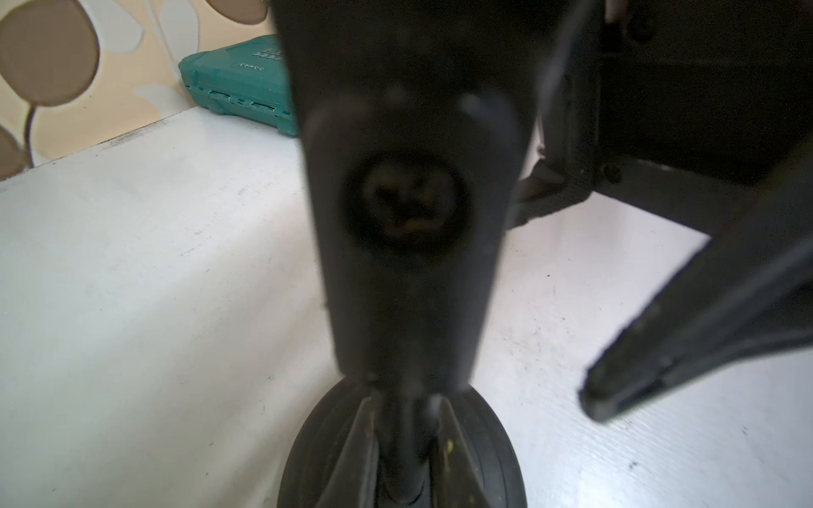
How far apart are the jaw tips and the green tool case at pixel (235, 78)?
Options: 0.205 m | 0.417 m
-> 0.417 m
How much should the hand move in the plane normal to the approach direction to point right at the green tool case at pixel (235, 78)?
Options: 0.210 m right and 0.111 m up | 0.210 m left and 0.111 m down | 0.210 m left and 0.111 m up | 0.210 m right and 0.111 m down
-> 0.210 m left and 0.111 m up
